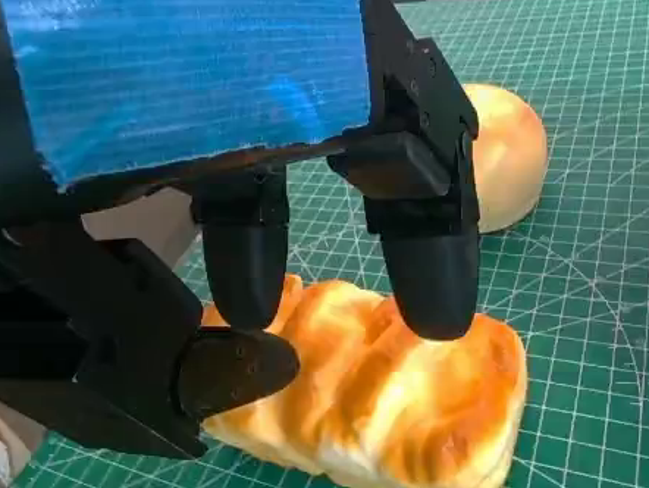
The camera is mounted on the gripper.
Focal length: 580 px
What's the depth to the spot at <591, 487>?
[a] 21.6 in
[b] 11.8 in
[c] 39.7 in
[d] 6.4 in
[d]
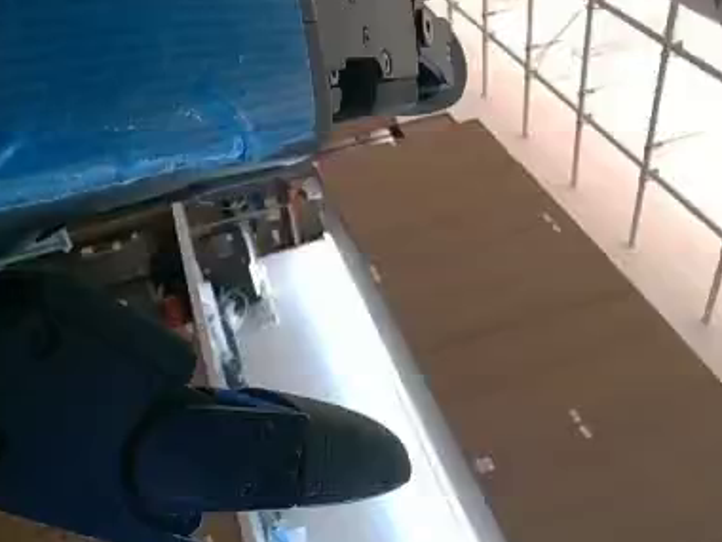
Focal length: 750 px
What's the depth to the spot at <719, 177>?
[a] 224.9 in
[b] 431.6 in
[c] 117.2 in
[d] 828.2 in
[c]
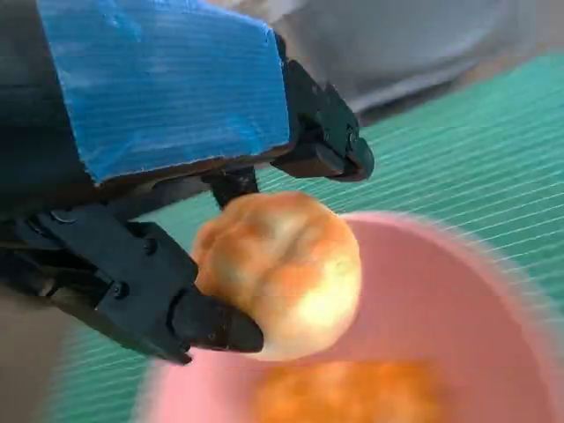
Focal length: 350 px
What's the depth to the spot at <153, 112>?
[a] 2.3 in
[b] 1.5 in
[a]
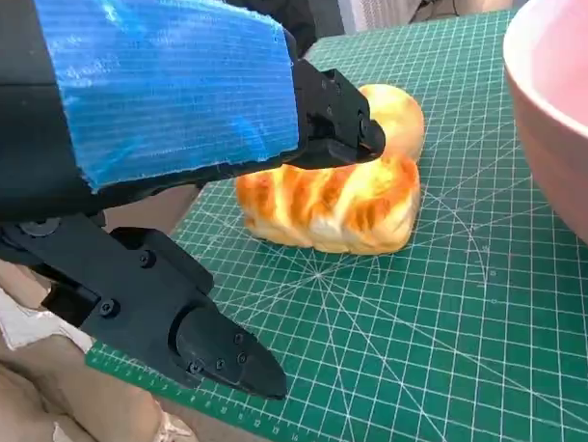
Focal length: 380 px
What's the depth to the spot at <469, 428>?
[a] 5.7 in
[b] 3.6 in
[a]
